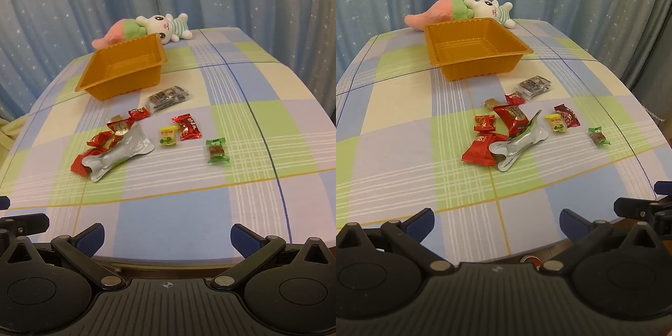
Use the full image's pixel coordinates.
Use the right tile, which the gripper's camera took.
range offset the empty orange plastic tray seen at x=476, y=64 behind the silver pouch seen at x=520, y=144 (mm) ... 64
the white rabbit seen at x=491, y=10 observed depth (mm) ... 492
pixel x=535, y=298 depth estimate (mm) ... 46
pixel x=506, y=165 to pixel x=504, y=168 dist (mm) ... 5
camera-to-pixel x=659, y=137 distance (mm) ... 368
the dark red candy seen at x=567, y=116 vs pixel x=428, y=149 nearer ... pixel x=428, y=149
